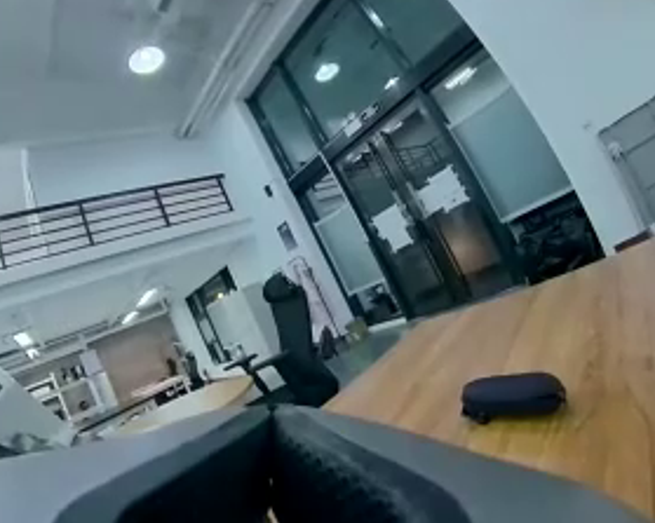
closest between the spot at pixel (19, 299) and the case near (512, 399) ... case near (512, 399)
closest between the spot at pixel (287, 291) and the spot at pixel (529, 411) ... spot at pixel (529, 411)
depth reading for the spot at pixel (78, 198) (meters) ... 4.30
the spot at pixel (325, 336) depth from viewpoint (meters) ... 4.91
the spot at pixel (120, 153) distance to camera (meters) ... 4.88
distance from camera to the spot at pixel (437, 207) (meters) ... 3.97
